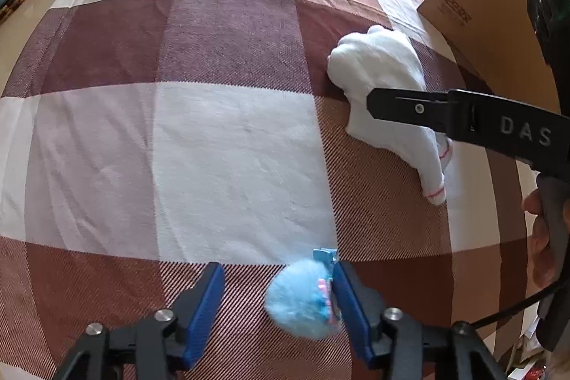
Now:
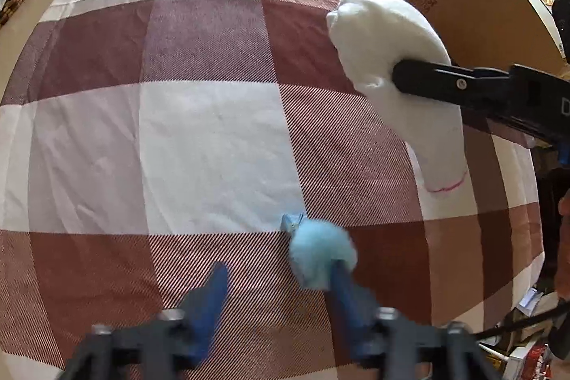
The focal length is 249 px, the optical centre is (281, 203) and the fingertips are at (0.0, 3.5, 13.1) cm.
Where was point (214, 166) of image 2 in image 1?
[237, 186]
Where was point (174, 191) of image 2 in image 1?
[190, 211]
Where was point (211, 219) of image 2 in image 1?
[233, 247]
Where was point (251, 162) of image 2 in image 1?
[281, 184]
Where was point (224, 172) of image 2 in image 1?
[249, 193]
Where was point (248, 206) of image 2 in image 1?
[275, 235]
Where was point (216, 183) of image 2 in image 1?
[239, 206]
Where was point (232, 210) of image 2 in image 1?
[257, 238]
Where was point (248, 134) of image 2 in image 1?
[278, 152]
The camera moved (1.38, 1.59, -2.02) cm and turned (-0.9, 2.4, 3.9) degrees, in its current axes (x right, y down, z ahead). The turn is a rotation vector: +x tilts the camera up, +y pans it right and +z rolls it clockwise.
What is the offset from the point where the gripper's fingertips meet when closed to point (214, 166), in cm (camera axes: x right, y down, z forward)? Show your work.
In image 1: (237, 186)
Lens distortion: too large to triangulate
Depth by eye ≈ 17.3 cm
Right of the camera = (x - centre x) · depth / focal length = (214 - 281) · 17.3 / 249 = -4.7 cm
Down from the camera = (y - centre y) · depth / focal length = (166 - 203) · 17.3 / 249 = -2.6 cm
Offset = (right, down, depth) - fingertips = (-4.7, -2.6, 17.3) - (0.0, 3.5, 13.1) = (-4.7, -6.1, 4.2) cm
Is that point where the fingertips would close? no
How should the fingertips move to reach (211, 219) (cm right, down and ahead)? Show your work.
In image 1: (233, 247)
Lens distortion: small
Without the rotation = (233, 247) rotated by (0.9, -2.4, -3.9) degrees = (225, 247)
Parallax in y = 247 - 219 = 28 px
Pixels from centre = 247 - 203 = 44 px
Depth = (focal length · move down - pixels from centre · move ahead) / parallax = (249 · 1.59 - 44 · (-2.02)) / 28 = (395.91 - (-88.88)) / 28 = 484.79 / 28 = 17.3 cm
Right of the camera = (x - centre x) · depth / focal length = (211 - 281) · 17.3 / 249 = -4.9 cm
Down from the camera = (y - centre y) · depth / focal length = (219 - 203) · 17.3 / 249 = 1.1 cm
Offset = (right, down, depth) - fingertips = (-4.9, 1.1, 17.3) - (0.0, 3.5, 13.1) = (-4.9, -2.4, 4.2) cm
Is that point where the fingertips would close? no
